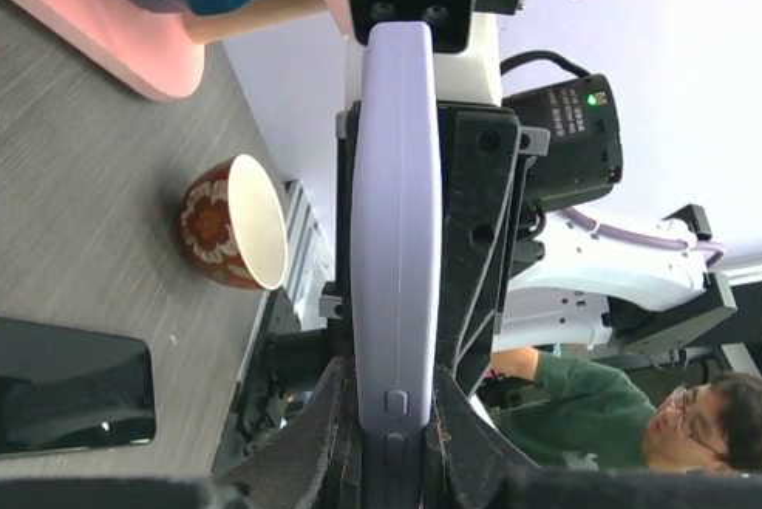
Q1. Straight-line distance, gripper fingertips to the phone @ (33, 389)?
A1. About 10.2 in

